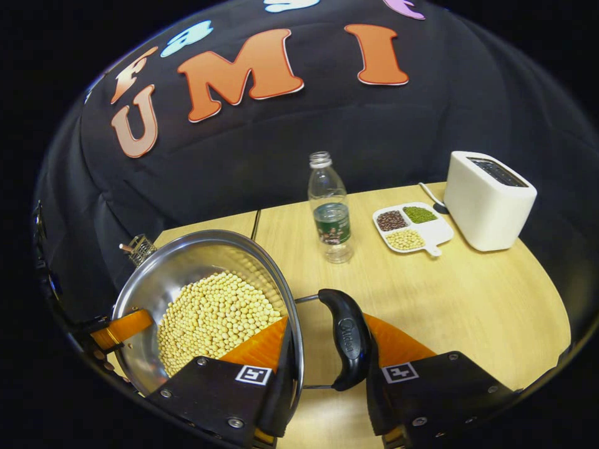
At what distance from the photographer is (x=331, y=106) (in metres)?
0.455

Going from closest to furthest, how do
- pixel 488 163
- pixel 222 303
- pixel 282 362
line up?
1. pixel 282 362
2. pixel 222 303
3. pixel 488 163

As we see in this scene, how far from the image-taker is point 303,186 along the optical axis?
2.012 ft

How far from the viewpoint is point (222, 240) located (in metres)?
0.190

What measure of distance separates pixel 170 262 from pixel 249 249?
140 millimetres

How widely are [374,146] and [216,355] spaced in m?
0.632

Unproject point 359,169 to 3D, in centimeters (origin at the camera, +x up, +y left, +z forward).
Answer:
(19.4, -18.1, 57.1)

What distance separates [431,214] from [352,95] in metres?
0.411

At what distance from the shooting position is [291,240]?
1.422ft

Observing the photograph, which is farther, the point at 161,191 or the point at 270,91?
the point at 161,191

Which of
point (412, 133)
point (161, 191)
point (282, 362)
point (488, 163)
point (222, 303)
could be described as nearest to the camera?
point (282, 362)

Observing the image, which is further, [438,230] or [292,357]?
[438,230]

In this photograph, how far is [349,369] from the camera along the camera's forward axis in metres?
0.073

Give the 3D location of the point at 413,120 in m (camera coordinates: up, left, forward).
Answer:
(0.364, -0.330, 0.450)

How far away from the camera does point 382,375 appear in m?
0.052

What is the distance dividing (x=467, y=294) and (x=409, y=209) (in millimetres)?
259

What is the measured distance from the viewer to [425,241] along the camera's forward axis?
316 mm

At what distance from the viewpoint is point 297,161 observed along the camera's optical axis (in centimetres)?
56.4

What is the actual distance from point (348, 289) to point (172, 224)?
744 mm

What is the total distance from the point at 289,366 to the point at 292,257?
31.7 cm

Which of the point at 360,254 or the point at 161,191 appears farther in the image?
the point at 161,191

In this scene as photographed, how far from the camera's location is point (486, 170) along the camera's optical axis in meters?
0.236

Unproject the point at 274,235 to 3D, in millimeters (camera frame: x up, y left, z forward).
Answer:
(-29, 59, 463)
